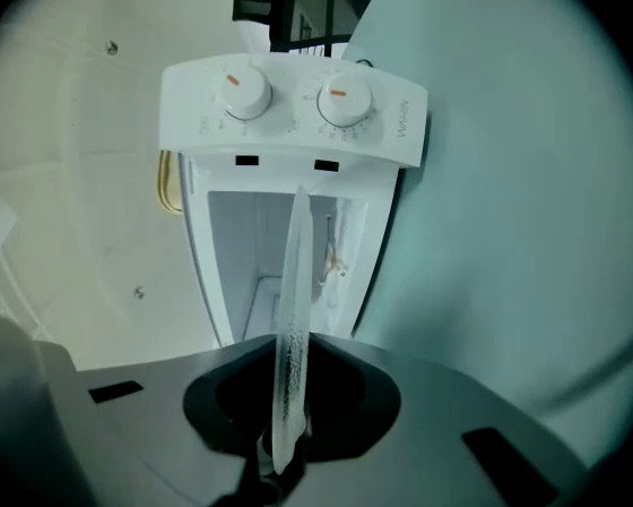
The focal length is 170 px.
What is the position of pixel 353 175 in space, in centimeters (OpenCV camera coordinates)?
(3.8, -7.8, 16.4)

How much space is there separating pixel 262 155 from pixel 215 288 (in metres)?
0.18

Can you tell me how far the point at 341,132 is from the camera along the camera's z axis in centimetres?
11.8

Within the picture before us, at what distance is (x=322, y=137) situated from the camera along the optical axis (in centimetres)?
11.9

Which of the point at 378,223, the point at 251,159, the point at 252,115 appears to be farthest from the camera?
the point at 378,223

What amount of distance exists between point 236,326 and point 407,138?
36.3 centimetres

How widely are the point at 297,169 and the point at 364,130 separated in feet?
0.23

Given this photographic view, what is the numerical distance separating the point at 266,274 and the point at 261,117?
0.47 meters

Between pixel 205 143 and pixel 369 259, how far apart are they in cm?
21.3

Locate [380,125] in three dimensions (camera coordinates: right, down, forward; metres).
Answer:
(0.054, -0.103, 0.117)

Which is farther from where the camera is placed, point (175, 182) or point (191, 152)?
point (175, 182)

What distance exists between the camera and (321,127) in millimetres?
114

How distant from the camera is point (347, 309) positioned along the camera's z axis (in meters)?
0.25

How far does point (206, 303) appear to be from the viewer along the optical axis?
0.22 meters

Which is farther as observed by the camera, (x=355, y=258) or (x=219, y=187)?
(x=355, y=258)

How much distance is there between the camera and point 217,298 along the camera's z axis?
216 millimetres

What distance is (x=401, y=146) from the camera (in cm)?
12.7

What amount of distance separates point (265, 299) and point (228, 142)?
410mm

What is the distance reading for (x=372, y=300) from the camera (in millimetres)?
241

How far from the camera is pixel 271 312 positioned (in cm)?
42.1

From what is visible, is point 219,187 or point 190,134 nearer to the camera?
point 190,134

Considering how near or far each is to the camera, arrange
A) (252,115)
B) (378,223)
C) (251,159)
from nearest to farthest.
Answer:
(252,115) → (251,159) → (378,223)

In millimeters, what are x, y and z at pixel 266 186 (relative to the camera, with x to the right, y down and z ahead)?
(-50, -68, 159)
